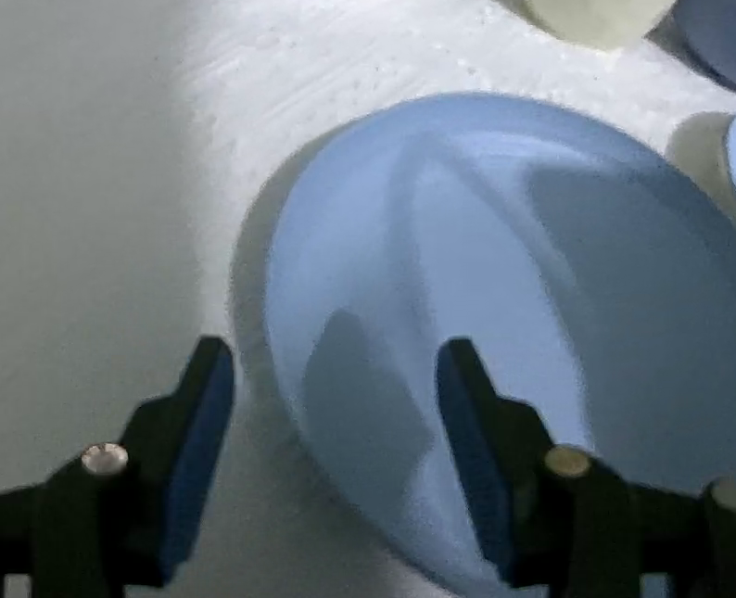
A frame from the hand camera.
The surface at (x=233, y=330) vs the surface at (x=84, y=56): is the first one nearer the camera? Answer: yes
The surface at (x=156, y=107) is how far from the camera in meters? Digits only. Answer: 0.211
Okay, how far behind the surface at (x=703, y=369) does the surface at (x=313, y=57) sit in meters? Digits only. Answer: 0.073
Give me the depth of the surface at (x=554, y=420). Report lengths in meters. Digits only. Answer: 0.167
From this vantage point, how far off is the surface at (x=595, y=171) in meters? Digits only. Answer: 0.220
